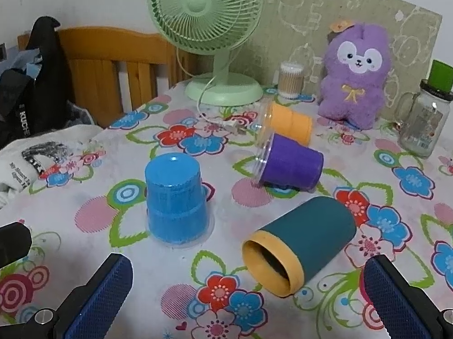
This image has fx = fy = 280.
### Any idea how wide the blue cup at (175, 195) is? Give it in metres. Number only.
0.059

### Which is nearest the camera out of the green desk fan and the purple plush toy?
green desk fan

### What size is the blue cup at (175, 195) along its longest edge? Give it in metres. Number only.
0.096

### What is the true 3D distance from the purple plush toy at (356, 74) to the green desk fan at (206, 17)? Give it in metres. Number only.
0.297

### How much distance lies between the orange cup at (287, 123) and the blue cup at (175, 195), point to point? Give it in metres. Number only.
0.224

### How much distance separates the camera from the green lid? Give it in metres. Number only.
0.380

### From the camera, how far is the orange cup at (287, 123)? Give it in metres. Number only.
0.404

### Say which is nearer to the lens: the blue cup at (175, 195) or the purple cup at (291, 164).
blue cup

